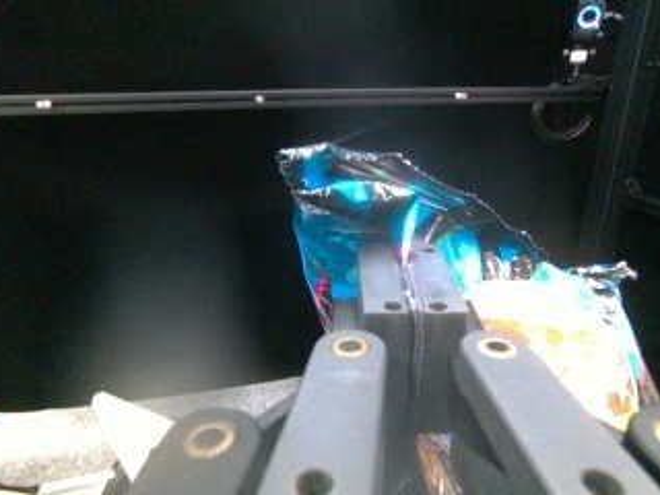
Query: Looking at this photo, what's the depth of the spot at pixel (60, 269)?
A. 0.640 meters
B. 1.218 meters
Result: B
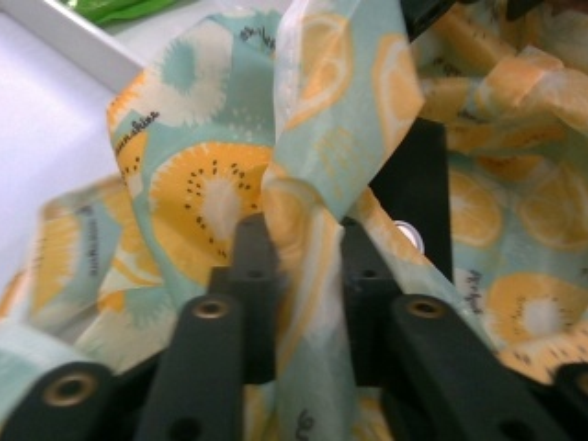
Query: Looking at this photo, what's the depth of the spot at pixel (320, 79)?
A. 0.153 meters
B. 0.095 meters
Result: B
